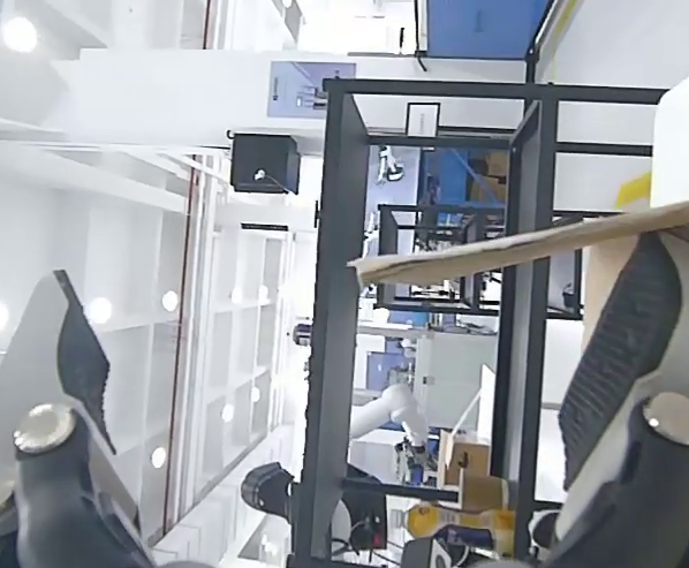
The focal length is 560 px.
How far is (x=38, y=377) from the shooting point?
0.316 ft

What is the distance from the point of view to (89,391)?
10.5 centimetres

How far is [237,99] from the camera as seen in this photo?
3.791 meters

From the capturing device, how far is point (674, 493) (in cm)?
6.9

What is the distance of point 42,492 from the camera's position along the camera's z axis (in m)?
0.077

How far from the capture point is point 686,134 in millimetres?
578

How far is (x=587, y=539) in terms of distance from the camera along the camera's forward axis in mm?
67
